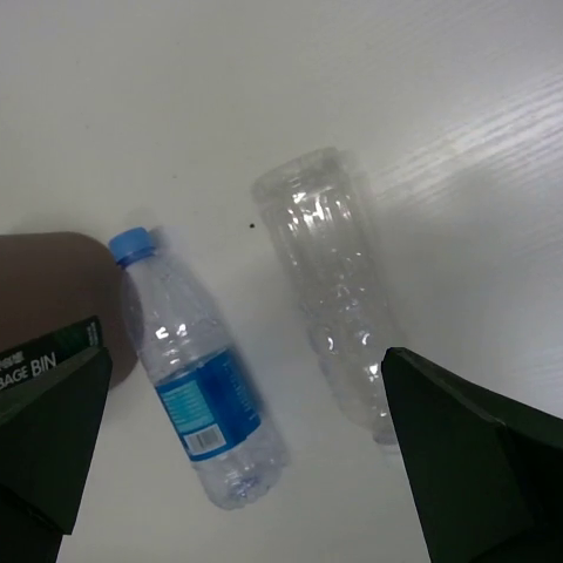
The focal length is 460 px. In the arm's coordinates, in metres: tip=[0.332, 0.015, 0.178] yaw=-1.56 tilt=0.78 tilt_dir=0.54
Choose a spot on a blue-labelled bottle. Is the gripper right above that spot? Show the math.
Blue-labelled bottle: at (199, 380)
Going straight down, the gripper lands at: (371, 268)
Error right in the image ~ -0.109 m
Error up in the image ~ -0.083 m
Image right, in the arm's axes = (cos(yaw), sin(yaw)) = (cos(-1.56), sin(-1.56)) = (0.011, -1.000)
Image up, in the arm's axes = (-sin(yaw), cos(yaw)) = (1.000, 0.011)
Move = error right * image right + error up * image up = -0.109 * (0.011, -1.000) + (-0.083) * (1.000, 0.011) = (-0.084, 0.108) m
Target = tip + move = (0.332, 0.015) + (-0.084, 0.108) = (0.248, 0.123) m
Distance to move = sqrt((-0.084)**2 + 0.108**2) = 0.137 m
Lined up (within 0.02 m)? 0.137 >= 0.02, so no
